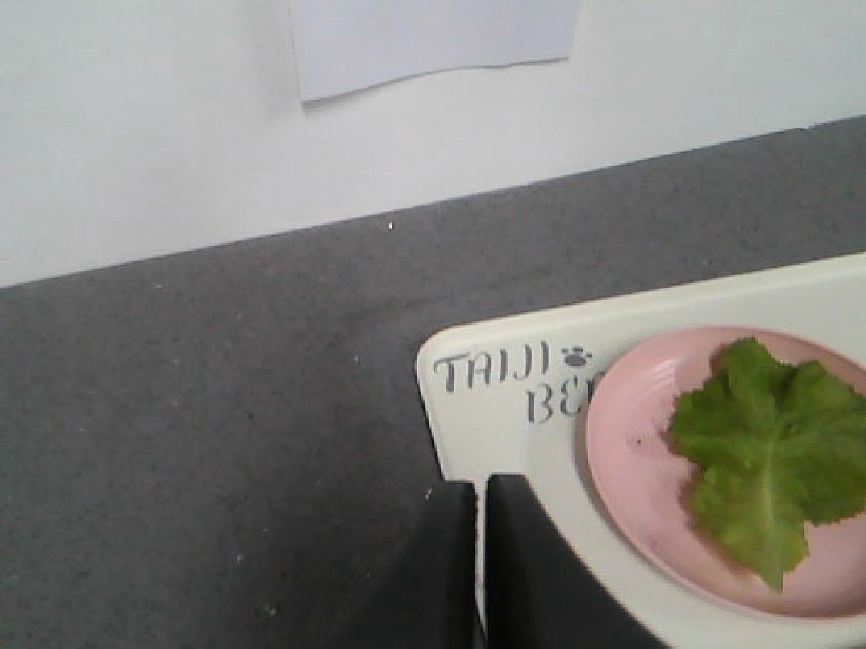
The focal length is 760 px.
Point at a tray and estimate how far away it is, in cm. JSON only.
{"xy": [508, 383], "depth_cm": 49.6}
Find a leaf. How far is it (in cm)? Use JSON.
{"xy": [791, 446], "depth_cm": 42.8}
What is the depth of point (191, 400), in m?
0.497
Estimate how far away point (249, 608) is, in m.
0.399
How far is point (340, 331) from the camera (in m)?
0.539
